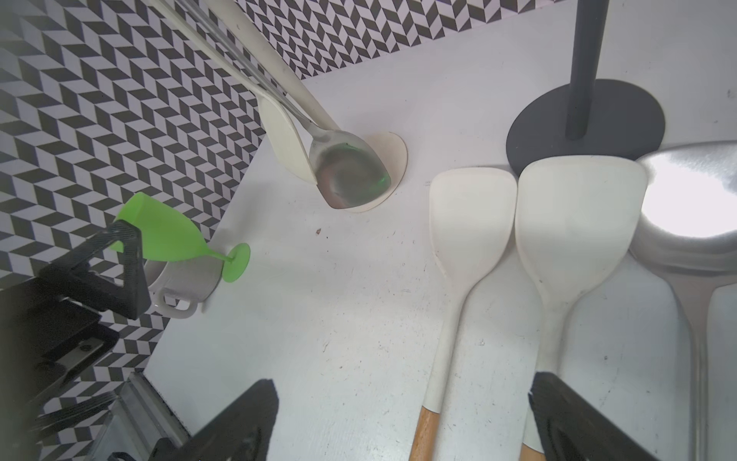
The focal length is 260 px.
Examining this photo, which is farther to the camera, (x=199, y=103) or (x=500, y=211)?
(x=199, y=103)

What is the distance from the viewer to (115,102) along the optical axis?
0.474m

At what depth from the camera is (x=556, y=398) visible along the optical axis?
0.078m

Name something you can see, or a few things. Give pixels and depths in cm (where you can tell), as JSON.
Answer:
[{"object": "steel spoon", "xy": [698, 191]}, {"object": "steel turner", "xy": [347, 176], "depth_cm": 33.7}]

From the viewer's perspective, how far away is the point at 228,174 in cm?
65.5

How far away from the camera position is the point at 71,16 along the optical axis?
16.57 inches

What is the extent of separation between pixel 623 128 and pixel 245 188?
628 mm

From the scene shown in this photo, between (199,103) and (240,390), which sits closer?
(240,390)

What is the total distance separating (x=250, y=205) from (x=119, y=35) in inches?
13.83

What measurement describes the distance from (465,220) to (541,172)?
82 millimetres

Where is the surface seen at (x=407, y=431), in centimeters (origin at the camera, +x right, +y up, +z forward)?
(2.6, -17.2, 24.5)

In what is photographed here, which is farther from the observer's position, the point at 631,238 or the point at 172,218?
the point at 172,218

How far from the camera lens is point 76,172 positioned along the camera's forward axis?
0.452m

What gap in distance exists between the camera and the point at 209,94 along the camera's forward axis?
0.599 meters

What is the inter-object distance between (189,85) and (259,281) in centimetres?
45.7

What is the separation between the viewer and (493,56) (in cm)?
38.4

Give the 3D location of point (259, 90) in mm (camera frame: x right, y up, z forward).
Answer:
(-120, 138, 257)

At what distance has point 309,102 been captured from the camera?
284mm
